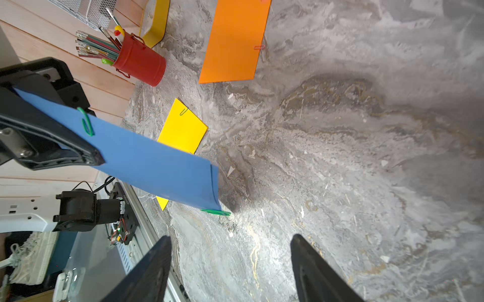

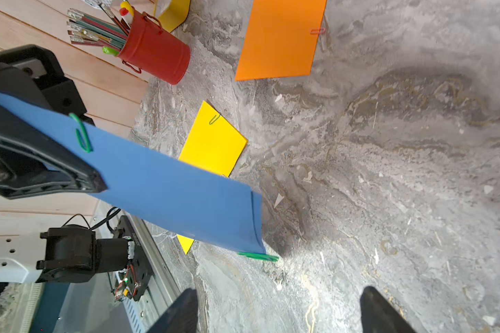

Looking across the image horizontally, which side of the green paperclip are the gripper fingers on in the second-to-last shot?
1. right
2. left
1. right

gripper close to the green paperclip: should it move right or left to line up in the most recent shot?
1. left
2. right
1. left

